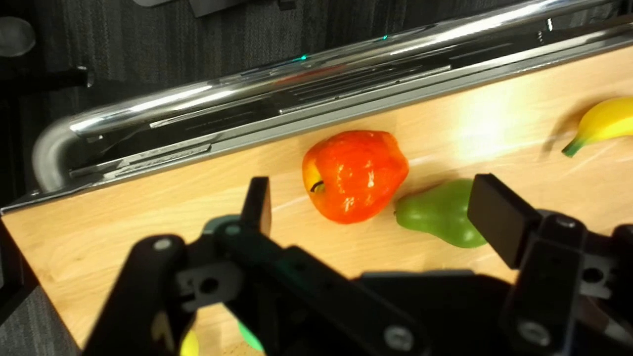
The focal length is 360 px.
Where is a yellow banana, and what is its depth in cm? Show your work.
Position in the image: (605, 124)
Opposite edges: (591, 108), (603, 140)
Span in pixels = √((603 - 591)² + (140 - 108)²) = 34 px
Physical span ≈ 3.1 cm
Distance from the camera = focal length × physical span / span in pixels = 360 × 3.1 / 34 = 32.8 cm
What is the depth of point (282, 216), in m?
0.344
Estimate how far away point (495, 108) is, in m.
0.342
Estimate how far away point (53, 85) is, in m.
0.895
